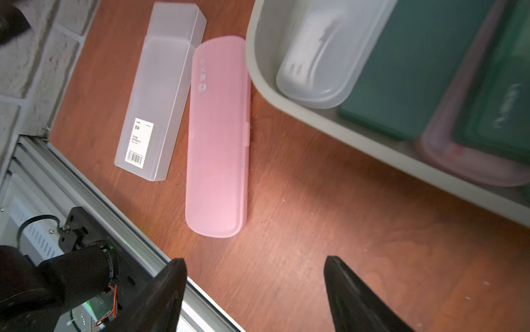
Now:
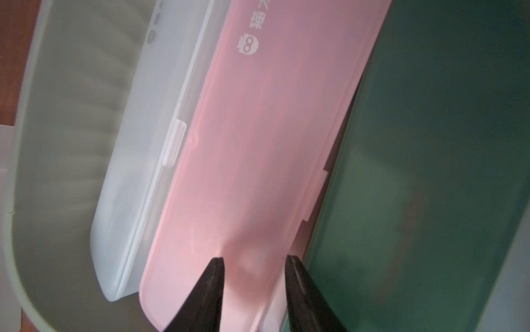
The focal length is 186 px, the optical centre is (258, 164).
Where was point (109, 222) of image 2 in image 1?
[306, 52]
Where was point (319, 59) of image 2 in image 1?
out of view
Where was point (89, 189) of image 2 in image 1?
[276, 43]
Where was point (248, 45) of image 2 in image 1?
out of view
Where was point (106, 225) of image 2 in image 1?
[301, 56]
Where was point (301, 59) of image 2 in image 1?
out of view
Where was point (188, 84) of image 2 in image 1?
out of view
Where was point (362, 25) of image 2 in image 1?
out of view
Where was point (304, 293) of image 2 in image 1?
on the gripper
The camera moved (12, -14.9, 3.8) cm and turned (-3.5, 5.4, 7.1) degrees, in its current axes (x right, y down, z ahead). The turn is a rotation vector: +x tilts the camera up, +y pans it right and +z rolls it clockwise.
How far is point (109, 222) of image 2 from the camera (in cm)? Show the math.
In image 1: (306, 52)
Lens distortion: small, but non-square pixels can throw off triangulation
Estimated depth ~ 13.0 cm
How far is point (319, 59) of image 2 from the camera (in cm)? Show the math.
In image 1: out of view, so can't triangulate
Estimated depth ~ 9.1 cm
